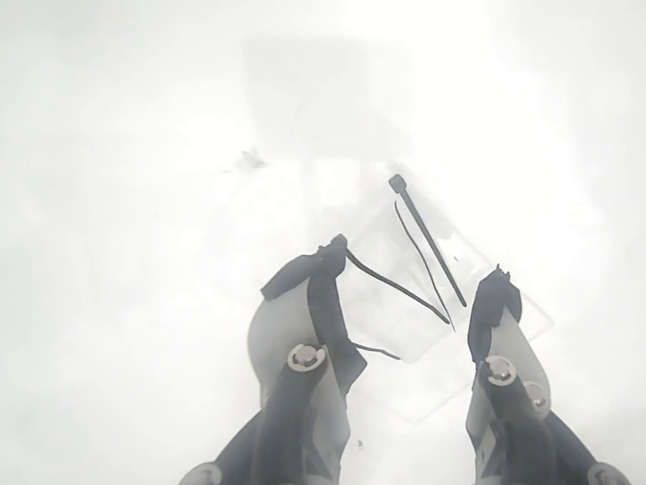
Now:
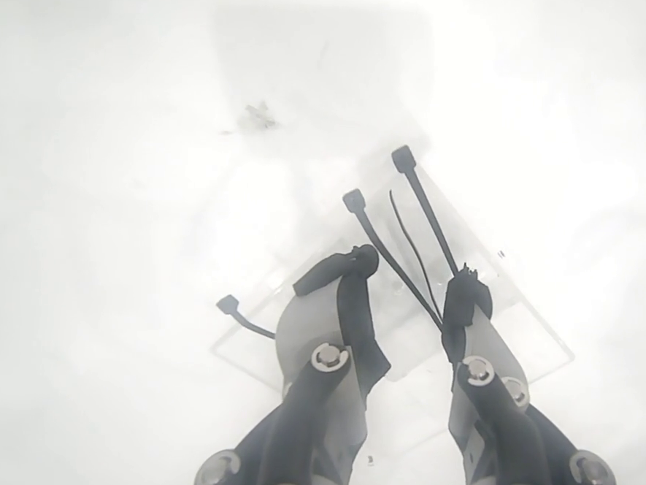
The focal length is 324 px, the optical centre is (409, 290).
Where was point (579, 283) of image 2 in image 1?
[547, 279]
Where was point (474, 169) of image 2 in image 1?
[454, 189]
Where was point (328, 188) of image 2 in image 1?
[337, 207]
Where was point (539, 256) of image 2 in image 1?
[511, 257]
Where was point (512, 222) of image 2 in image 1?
[487, 231]
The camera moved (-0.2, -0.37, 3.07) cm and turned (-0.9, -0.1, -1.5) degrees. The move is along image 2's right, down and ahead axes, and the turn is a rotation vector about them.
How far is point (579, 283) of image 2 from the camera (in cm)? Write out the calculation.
In image 1: (547, 279)
Lens distortion: small
Corrected for the turn = (547, 279) rotated by (0.9, 0.1, 1.5) degrees = (548, 278)
Parallax in x = 548 - 579 = -31 px
Pixels from centre = 548 - 409 = 139 px
Depth = (focal length * move right - pixels from centre * move ahead) / parallax = (324 * (-0.2) - 139 * 3.07) / (-31) = (-64.8 - 426.73) / (-31) = -491.53 / (-31) = 15.9 cm
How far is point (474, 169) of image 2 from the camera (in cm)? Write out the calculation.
In image 1: (454, 189)
Lens distortion: small
Corrected for the turn = (454, 189) rotated by (0.9, 0.1, 1.5) degrees = (458, 185)
Parallax in x = 458 - 474 = -16 px
Pixels from centre = 458 - 409 = 49 px
Depth = (focal length * move right - pixels from centre * move ahead) / parallax = (324 * (-0.2) - 49 * 3.07) / (-16) = (-64.8 - 150.43) / (-16) = -215.23 / (-16) = 13.5 cm
